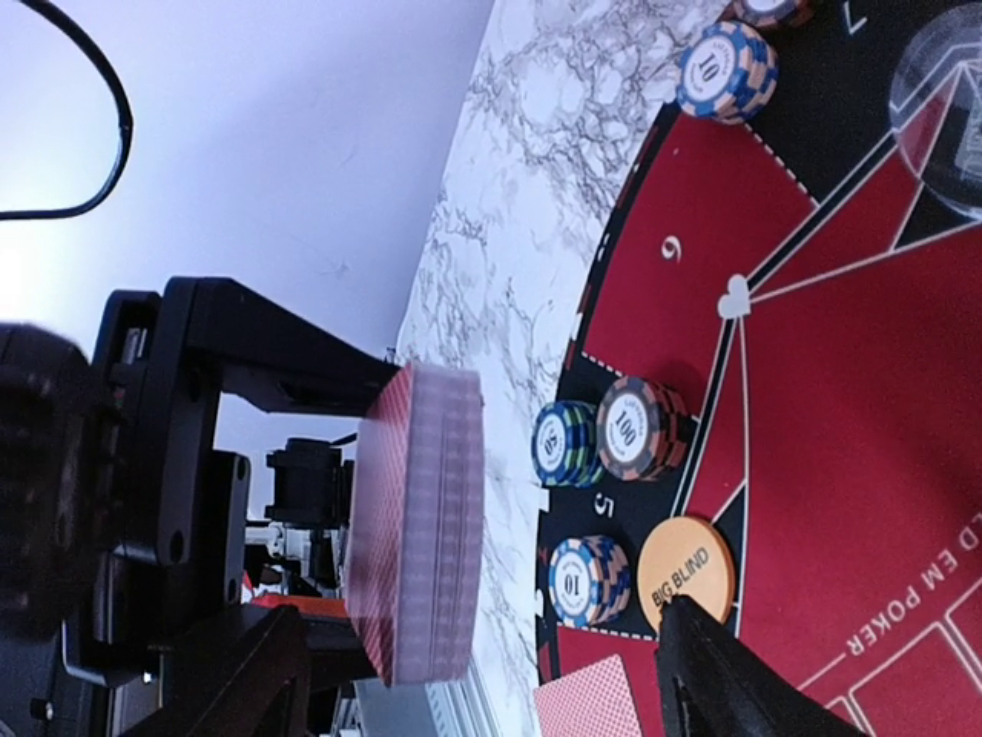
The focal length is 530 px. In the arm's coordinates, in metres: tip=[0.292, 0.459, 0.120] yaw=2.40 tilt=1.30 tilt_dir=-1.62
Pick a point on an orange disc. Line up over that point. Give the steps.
Orange disc: at (686, 559)
Going straight down, the gripper lands at: (484, 633)
Offset right in the image ≈ -0.043 m, ignoring height (the point only appears right of the landing spot because of the viewpoint)
Offset up in the image ≈ 0.012 m
Image right, in the arm's axes = (cos(yaw), sin(yaw)) = (cos(2.40), sin(2.40)) = (-0.737, 0.675)
Image up, in the arm's axes = (-sin(yaw), cos(yaw)) = (-0.675, -0.737)
Move = offset right · image right + offset up · image up = -0.043 · (-0.737, 0.675) + 0.012 · (-0.675, -0.737) = (0.024, -0.038) m
Goal = tip + move = (0.292, 0.459) + (0.024, -0.038) = (0.316, 0.421) m
Length of the move = √(0.024² + (-0.038)²) = 0.045 m
Lined up before the move (within 0.02 m)? 0.045 ≥ 0.02, so no
